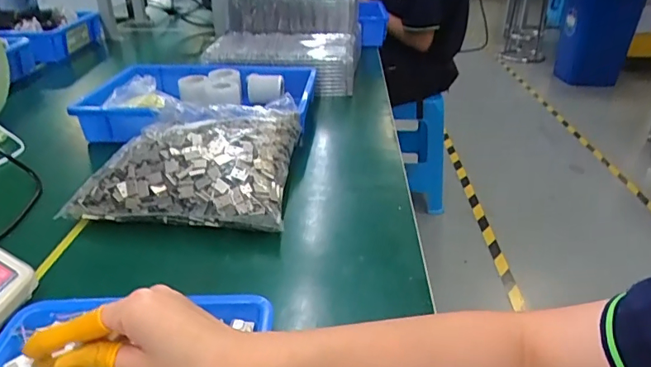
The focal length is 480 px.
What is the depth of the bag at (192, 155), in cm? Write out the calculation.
Opposite edges: (55, 215), (282, 227)
Actual size ≈ 28.9 cm
Size in pixels = √((282 - 55)² + (227 - 215)²) = 227 px
Depth = focal length · actual size / size in pixels = 480 · 28.9 / 227 = 61.1 cm
